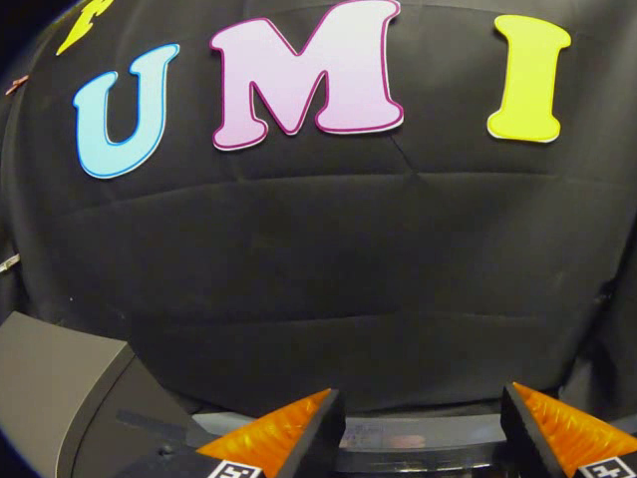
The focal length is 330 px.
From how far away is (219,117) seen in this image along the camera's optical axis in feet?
1.863

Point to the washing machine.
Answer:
(419, 470)

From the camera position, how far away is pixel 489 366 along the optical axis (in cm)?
69.7

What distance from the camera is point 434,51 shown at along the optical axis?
18.04 inches

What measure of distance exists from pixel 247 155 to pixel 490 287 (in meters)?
0.579

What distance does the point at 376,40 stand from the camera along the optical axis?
469mm

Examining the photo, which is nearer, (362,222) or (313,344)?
(362,222)

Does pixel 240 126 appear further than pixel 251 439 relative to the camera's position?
Yes

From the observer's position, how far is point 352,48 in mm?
482

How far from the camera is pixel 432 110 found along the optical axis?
1.650ft

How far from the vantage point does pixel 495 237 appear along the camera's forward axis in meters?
0.565

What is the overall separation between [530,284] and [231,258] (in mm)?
648

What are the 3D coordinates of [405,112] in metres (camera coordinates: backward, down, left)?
(-0.513, -0.254, -0.132)

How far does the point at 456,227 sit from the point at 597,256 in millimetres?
362

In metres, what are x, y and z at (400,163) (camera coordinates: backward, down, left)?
(-0.550, -0.155, -0.136)

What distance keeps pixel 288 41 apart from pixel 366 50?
0.145m

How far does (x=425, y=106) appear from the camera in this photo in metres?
0.502

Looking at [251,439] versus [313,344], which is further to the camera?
[313,344]
